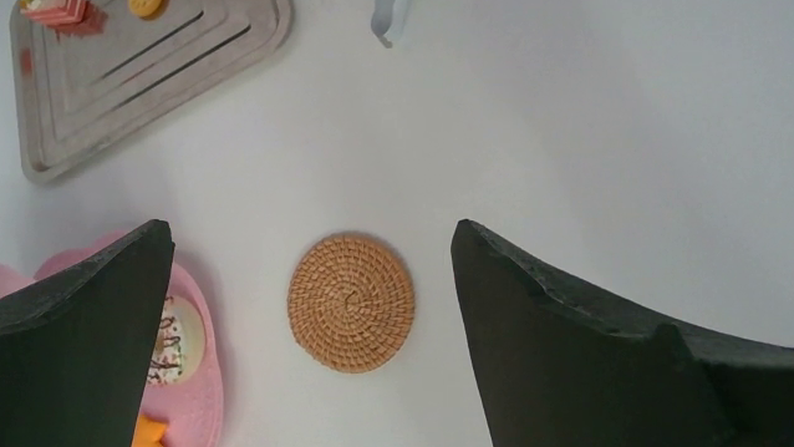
1. Based on this photo, what's the distance between the round woven coaster @ x=351, y=305 and the donut @ x=179, y=335?
(a) 6.7 cm
(b) 27.1 cm
(c) 13.4 cm
(c)
2. How wide must the gripper open to fit around the round woven coaster?
(a) 9.7 cm
(b) 18.2 cm
(a)
3. depth of the round woven coaster
(a) 39.0 cm
(b) 55.8 cm
(c) 19.1 cm
(d) 27.3 cm
(a)
